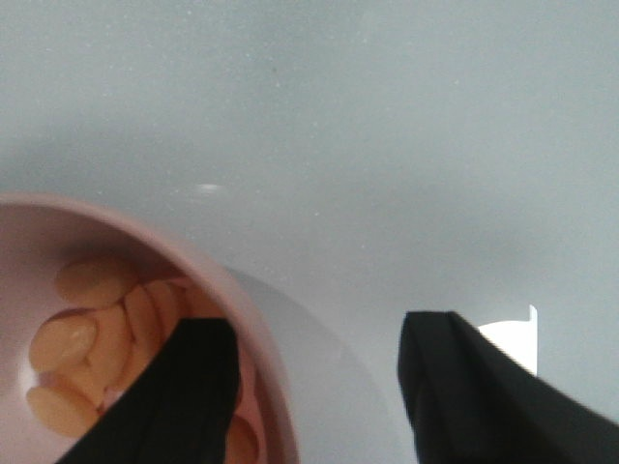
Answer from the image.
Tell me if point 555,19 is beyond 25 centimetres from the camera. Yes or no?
No.

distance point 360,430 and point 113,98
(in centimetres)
Around 14.7 centimetres.

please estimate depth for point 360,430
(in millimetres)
Around 169 millimetres.

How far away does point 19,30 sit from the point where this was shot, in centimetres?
Around 17.7 centimetres.

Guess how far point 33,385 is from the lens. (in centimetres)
Around 17.4 centimetres.

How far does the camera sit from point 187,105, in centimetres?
Around 16.9 centimetres.

